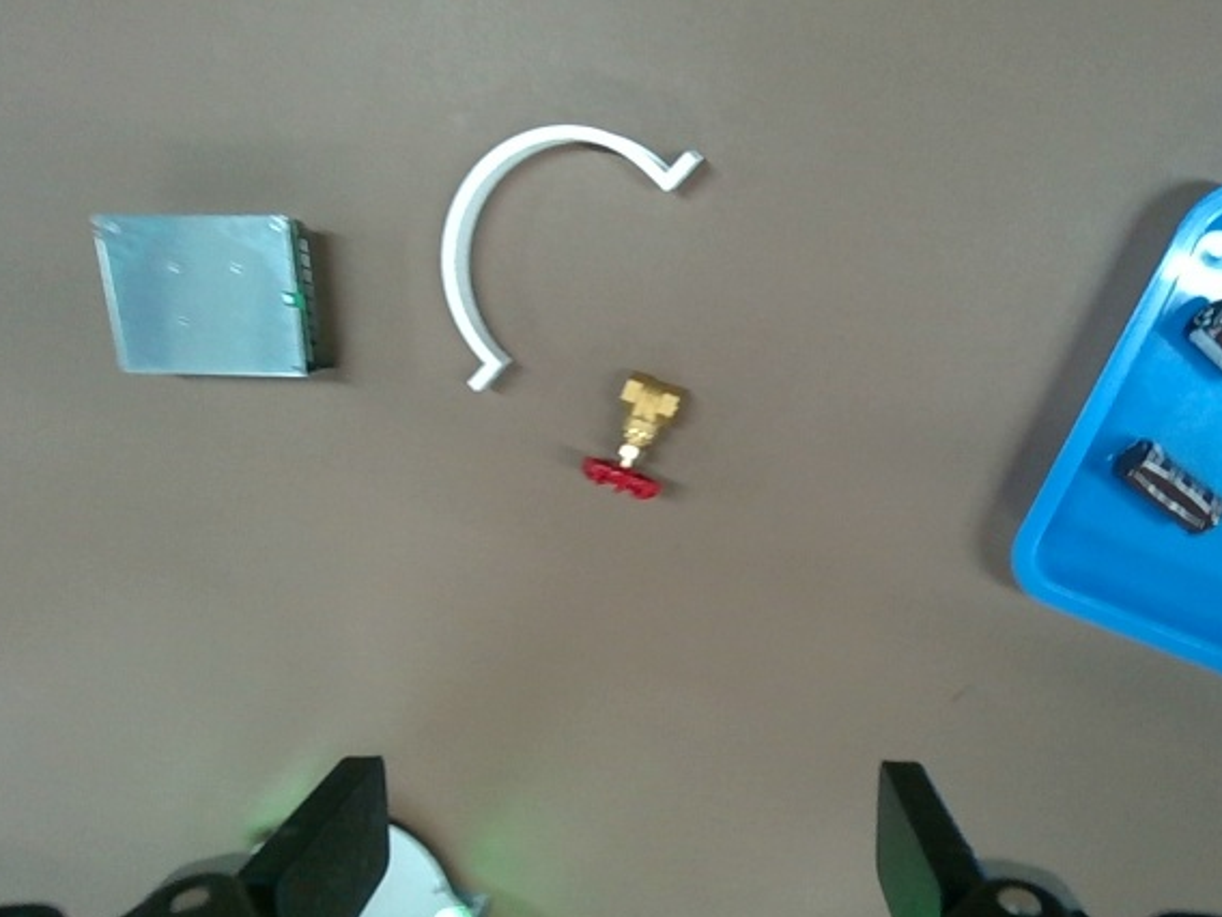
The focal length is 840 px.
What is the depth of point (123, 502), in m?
0.613
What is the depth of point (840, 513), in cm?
54.9
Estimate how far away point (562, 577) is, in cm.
58.7
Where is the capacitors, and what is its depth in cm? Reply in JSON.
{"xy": [1175, 487], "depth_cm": 48.8}
